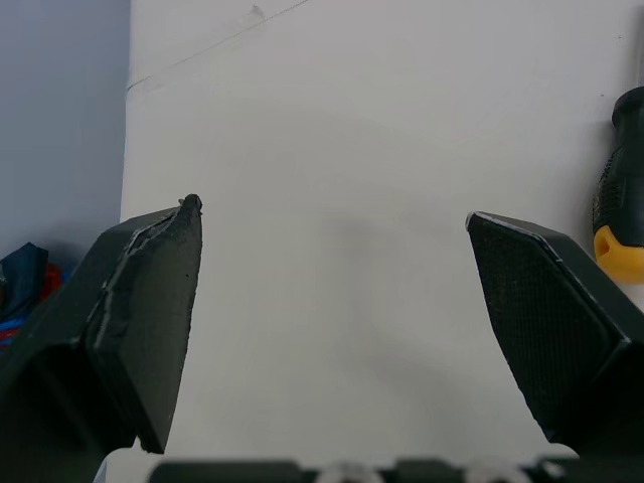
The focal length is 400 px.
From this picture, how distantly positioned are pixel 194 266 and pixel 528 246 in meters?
0.070

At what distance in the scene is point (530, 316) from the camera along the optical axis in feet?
0.236

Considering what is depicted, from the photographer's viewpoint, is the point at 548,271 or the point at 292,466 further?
the point at 548,271

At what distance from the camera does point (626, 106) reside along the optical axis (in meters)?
0.172

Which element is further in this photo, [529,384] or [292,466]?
[529,384]

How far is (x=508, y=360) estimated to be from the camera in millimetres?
80

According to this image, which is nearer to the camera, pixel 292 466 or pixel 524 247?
pixel 292 466

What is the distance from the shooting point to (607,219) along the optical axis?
0.497 feet

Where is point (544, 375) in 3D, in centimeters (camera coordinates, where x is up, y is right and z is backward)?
(-2.4, 3.9, -6.8)

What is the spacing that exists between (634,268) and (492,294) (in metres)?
0.091

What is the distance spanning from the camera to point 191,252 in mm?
89

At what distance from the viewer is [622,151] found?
0.162 m

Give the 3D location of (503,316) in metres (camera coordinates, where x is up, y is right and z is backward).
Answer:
(-0.016, 0.038, -0.082)

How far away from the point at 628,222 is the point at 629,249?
1.0 centimetres

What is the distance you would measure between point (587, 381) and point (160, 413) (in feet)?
0.225

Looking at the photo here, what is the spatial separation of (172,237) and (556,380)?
0.073 m

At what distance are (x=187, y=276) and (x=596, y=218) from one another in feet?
0.521

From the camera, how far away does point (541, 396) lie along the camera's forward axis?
0.227 ft

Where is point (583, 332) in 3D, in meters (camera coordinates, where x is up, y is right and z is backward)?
(-0.014, 0.040, -0.060)

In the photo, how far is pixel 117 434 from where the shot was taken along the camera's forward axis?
63mm

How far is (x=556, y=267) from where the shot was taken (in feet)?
0.217
